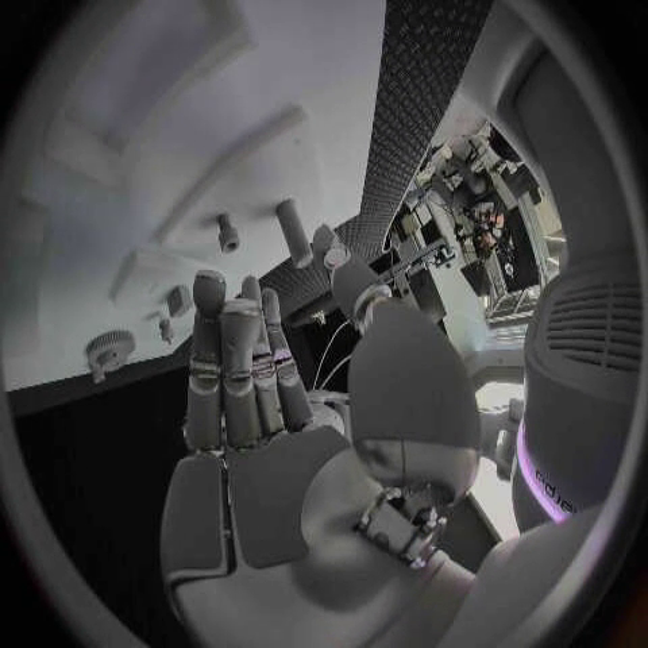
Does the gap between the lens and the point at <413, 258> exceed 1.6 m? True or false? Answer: False.
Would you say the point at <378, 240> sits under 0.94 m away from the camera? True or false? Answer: True.
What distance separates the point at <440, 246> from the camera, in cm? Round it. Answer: 104 cm.
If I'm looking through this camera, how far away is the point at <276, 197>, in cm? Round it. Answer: 12 cm.
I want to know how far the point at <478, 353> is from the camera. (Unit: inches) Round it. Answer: 113 in.
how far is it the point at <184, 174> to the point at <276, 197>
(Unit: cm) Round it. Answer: 7 cm.
